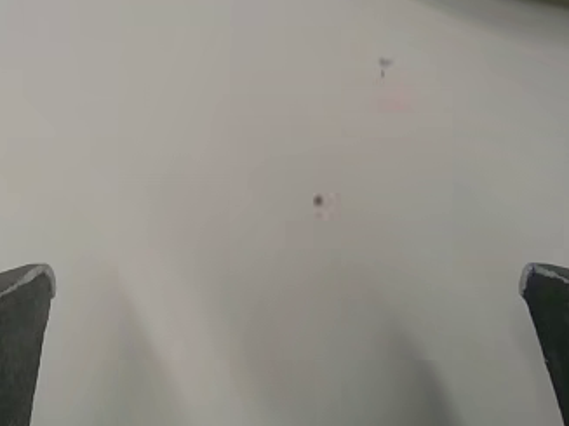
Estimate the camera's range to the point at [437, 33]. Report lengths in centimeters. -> The depth of the point at [437, 33] is 16.3 cm.
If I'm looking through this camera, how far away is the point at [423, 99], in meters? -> Looking through the camera, the point at [423, 99] is about 0.154 m away.
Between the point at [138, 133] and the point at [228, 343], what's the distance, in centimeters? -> The point at [228, 343] lies at a distance from the point at [138, 133] of about 5.2 cm.
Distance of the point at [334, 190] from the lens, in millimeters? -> Along the camera's viewing axis, the point at [334, 190] is 143 mm out.
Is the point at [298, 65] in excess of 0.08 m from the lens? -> Yep.
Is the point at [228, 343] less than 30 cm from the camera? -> Yep.
